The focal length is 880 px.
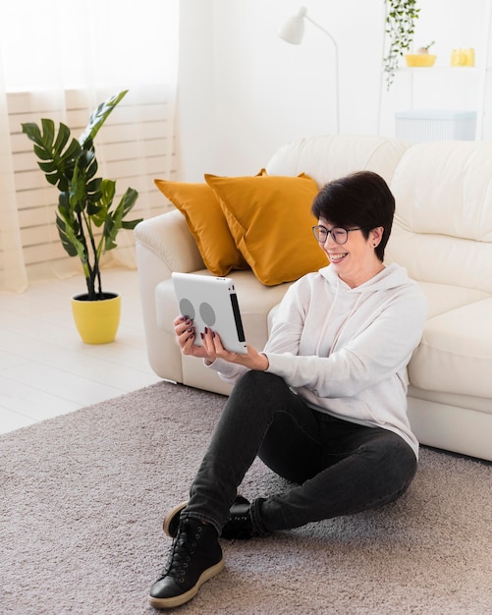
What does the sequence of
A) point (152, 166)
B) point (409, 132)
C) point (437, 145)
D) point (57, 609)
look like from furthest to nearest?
point (152, 166)
point (409, 132)
point (437, 145)
point (57, 609)

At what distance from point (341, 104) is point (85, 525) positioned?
136 inches

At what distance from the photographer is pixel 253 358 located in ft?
6.27

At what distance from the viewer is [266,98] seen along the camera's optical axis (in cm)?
539

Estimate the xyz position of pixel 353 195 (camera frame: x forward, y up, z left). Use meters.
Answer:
(2.02, 0.26, -0.25)

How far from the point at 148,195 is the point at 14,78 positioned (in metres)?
1.07

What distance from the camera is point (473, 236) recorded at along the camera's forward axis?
2.81 metres

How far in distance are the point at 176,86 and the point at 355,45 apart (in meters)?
1.11

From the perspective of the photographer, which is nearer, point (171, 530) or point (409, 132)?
point (171, 530)

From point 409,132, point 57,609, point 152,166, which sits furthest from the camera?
point 152,166

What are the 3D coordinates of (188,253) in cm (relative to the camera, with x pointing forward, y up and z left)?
(307, 19, 20)

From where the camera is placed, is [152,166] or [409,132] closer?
[409,132]

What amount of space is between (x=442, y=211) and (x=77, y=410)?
1371 millimetres

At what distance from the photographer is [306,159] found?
319cm

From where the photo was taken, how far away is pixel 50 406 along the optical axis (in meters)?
3.02

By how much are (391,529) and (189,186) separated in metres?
1.50

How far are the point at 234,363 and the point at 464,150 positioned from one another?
1.29 meters

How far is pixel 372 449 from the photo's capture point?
1921 millimetres

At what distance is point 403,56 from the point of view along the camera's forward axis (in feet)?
15.0

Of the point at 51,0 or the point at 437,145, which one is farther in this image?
the point at 51,0

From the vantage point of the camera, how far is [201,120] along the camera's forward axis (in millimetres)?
5605

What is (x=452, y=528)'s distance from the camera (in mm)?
2037

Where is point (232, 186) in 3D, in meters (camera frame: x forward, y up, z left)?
(2.97, 0.41, 0.05)
